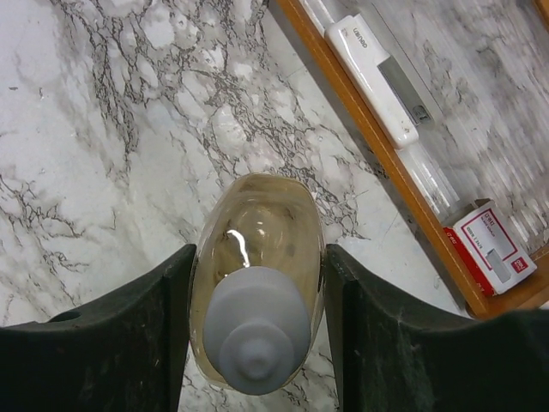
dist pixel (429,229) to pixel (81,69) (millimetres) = 289
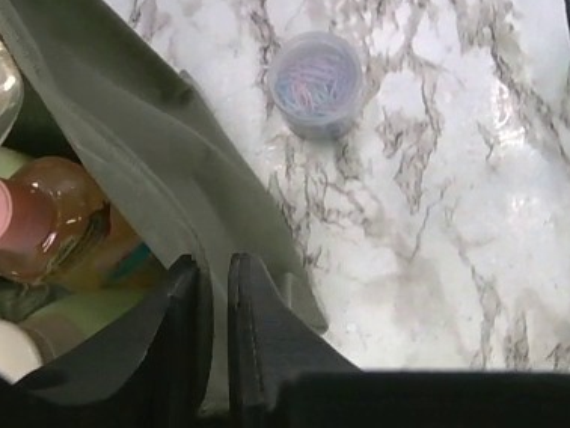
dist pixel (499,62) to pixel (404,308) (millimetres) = 178
